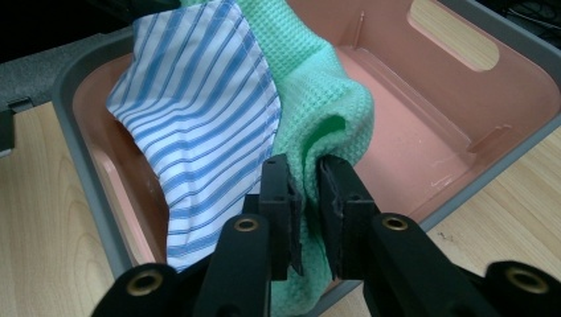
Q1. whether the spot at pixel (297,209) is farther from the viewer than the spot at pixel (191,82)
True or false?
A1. false

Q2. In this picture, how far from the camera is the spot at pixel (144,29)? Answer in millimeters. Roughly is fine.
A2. 122

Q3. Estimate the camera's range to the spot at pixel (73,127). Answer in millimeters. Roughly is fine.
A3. 150

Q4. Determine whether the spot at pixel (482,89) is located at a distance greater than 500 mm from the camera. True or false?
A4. false

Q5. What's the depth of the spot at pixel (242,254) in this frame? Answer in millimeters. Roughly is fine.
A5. 59

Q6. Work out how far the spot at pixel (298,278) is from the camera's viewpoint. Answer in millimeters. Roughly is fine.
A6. 91

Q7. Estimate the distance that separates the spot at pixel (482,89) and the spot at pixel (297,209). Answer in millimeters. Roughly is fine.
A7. 217

